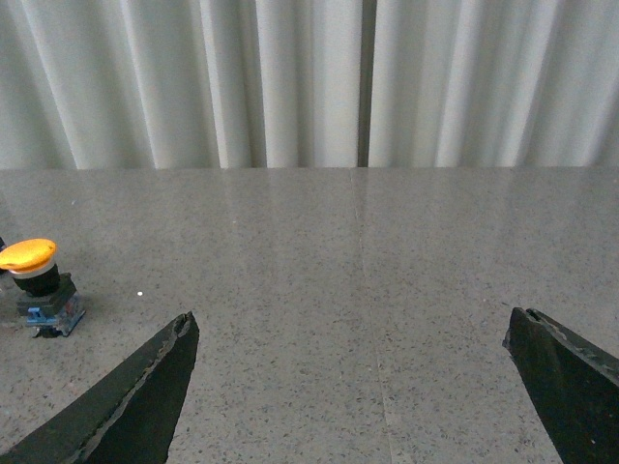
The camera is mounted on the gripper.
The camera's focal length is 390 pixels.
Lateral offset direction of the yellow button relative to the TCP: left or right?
left
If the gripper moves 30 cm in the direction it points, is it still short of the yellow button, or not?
No
